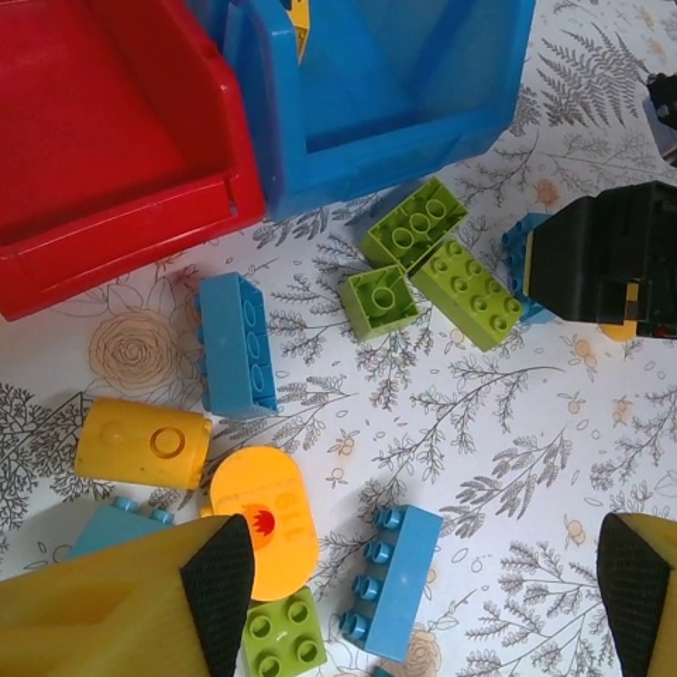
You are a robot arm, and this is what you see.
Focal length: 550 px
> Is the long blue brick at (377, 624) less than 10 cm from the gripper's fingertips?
nope
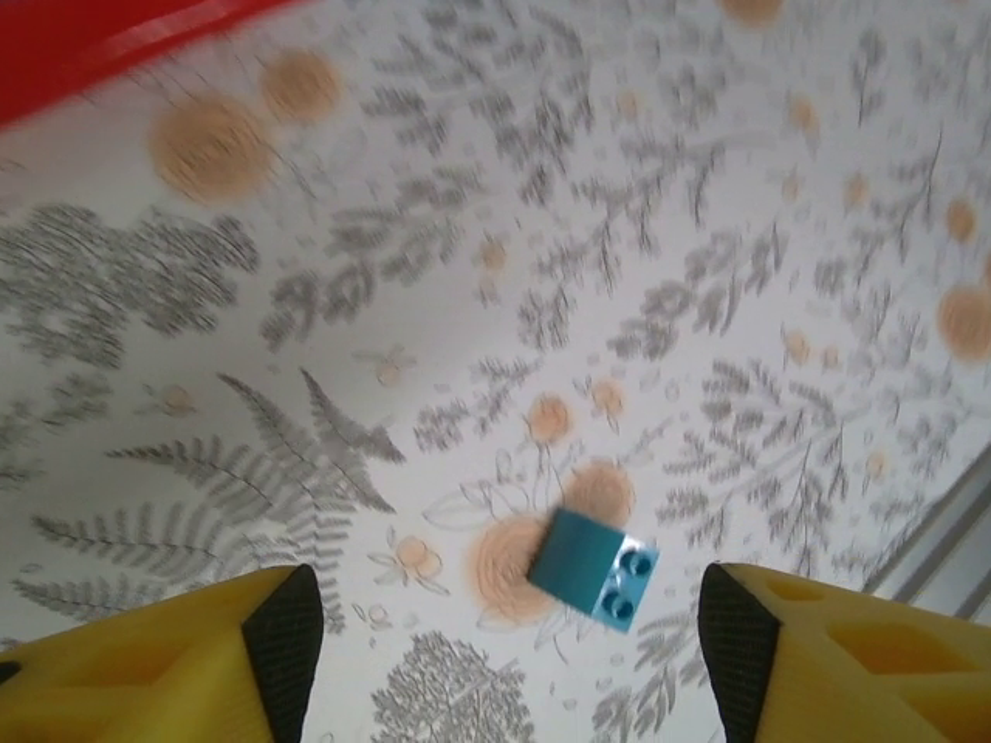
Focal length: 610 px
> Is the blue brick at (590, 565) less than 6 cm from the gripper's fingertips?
nope
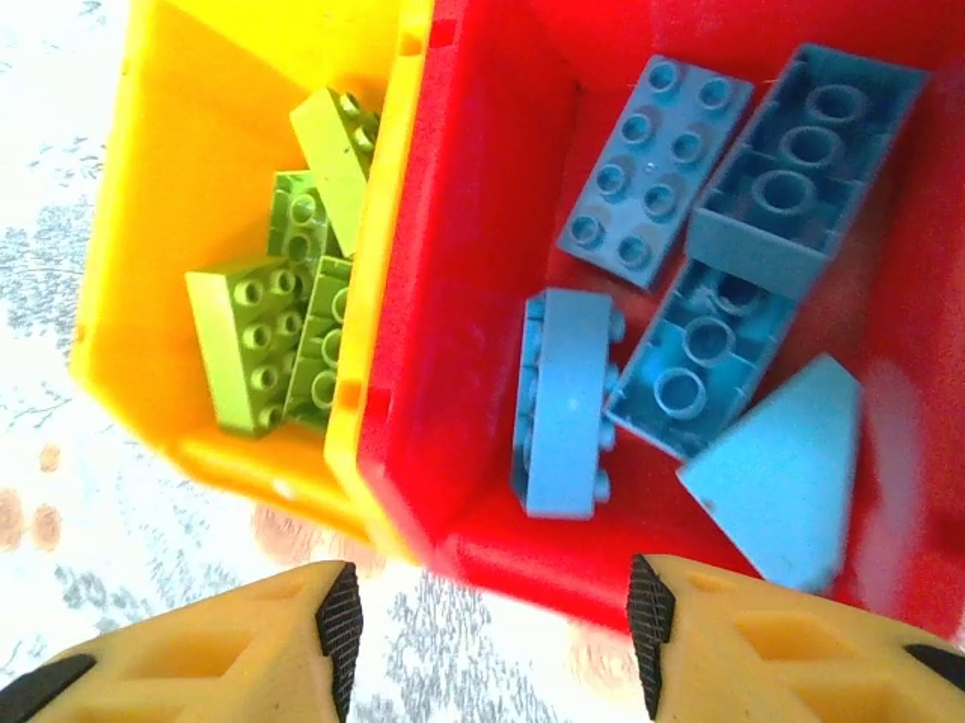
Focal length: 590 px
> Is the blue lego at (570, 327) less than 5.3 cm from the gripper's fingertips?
nope
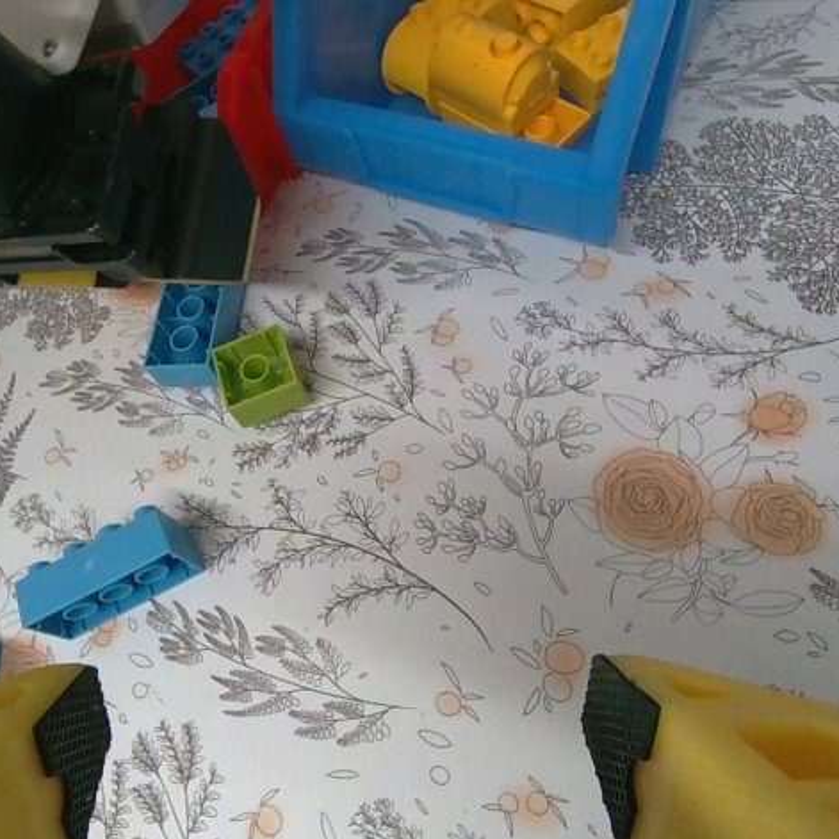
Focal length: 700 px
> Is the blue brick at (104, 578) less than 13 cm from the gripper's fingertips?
nope
